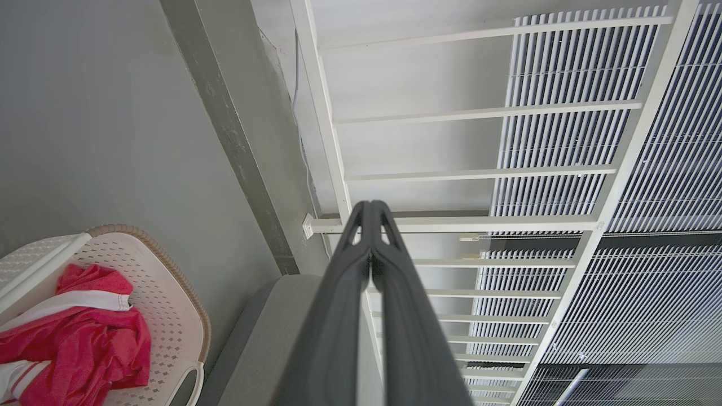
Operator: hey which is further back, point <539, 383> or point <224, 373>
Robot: point <539, 383>
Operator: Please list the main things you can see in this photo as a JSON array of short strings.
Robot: ["gripper", "laundry basket", "red and white fabric", "white railing", "slatted panels", "grey floor", "grey rounded object", "thin cable"]
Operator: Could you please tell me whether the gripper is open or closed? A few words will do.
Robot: It looks closed.
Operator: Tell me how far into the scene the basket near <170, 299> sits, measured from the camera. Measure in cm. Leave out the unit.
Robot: 42
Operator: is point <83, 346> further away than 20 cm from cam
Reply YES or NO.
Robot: YES
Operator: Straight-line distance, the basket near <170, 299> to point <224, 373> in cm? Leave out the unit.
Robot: 25
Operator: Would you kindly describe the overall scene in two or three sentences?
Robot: The photo shows a plain space with a smooth grey floor and a white railing, with rows of light slats beyond it. A pale, perforated basket holding red and white fabric sits in the lower left corner, near a grey rounded object. A dark gripper reaches into the view from the bottom edge, and the camera appears to be tilted.
